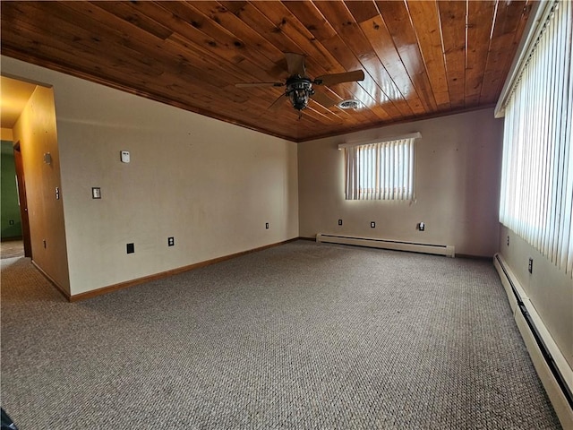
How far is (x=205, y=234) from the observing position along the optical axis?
3.81m

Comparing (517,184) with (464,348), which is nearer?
(464,348)

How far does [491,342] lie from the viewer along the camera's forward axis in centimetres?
172

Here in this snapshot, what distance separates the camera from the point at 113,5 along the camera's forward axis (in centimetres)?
163

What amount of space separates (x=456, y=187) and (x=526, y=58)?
2.27m

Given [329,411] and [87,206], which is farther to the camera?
[87,206]

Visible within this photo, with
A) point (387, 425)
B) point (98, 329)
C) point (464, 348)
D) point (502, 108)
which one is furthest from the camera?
point (502, 108)

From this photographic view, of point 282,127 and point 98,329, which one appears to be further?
point 282,127

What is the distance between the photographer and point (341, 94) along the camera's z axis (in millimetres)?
3121

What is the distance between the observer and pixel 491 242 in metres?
3.71

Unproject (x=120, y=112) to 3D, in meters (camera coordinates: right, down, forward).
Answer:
(-1.89, -1.16, 2.87)

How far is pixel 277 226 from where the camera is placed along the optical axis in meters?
5.23

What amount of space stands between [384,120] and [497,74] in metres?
1.74

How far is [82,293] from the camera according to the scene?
2.61 m

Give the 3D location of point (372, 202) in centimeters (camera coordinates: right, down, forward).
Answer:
(162, -23, 474)

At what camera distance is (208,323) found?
81.1 inches

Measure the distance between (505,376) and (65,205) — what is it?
3726mm

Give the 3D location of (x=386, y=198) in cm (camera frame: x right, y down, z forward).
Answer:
(180, -30, 457)

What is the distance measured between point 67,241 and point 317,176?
13.9ft

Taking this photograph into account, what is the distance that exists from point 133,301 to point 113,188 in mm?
1265

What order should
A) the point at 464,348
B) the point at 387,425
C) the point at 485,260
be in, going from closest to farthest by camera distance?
the point at 387,425
the point at 464,348
the point at 485,260

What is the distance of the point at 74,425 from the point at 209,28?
8.12 feet

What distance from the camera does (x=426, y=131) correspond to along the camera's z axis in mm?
4121
